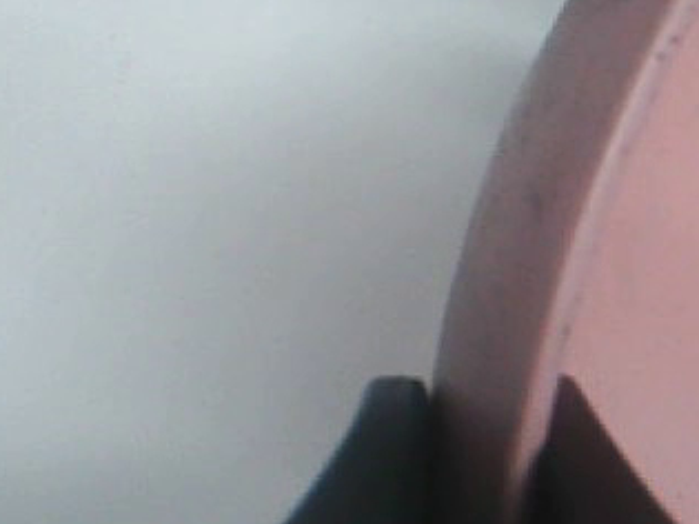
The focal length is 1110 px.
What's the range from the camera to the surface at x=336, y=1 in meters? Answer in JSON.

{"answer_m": 0.258}

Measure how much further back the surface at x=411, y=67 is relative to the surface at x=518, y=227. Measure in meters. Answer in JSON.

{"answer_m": 0.170}

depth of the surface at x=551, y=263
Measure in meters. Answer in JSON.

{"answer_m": 0.094}

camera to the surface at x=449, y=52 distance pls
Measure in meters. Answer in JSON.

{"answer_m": 0.279}

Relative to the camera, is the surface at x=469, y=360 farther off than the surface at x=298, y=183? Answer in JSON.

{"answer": false}

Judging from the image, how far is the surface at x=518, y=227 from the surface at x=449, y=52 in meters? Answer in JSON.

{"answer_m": 0.184}

